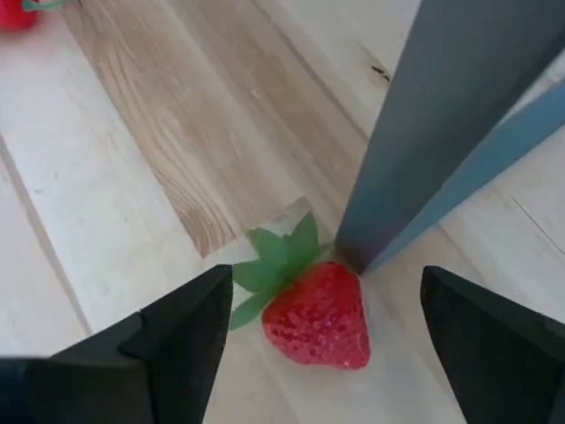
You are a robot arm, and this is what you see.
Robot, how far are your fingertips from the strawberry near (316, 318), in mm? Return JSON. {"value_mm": 12}
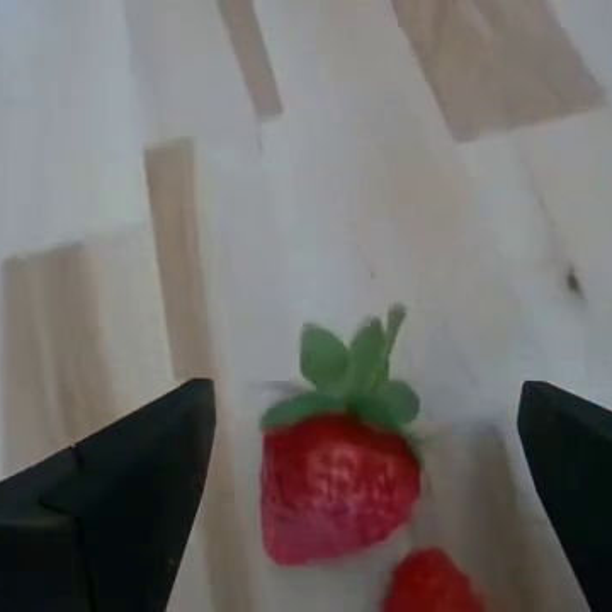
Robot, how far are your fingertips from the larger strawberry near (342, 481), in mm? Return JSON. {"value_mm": 18}
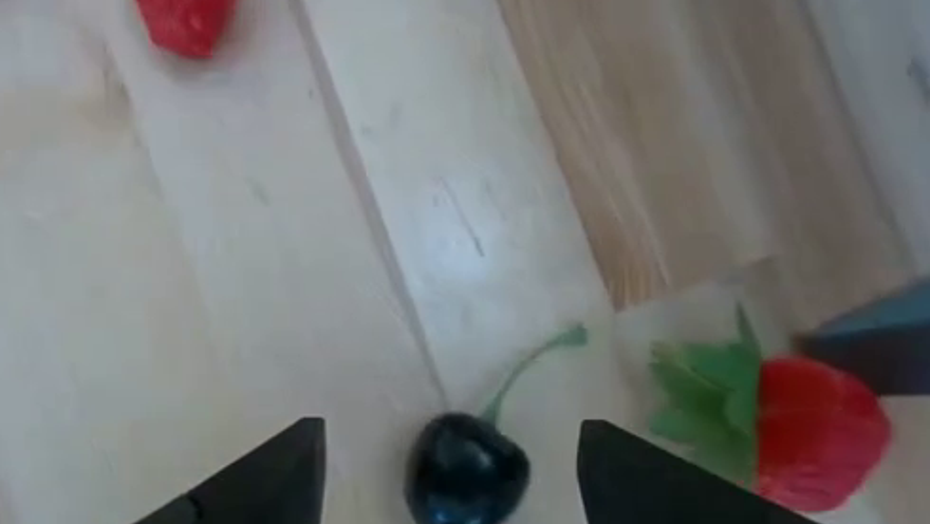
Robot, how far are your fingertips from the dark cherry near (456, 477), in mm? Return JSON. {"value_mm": 17}
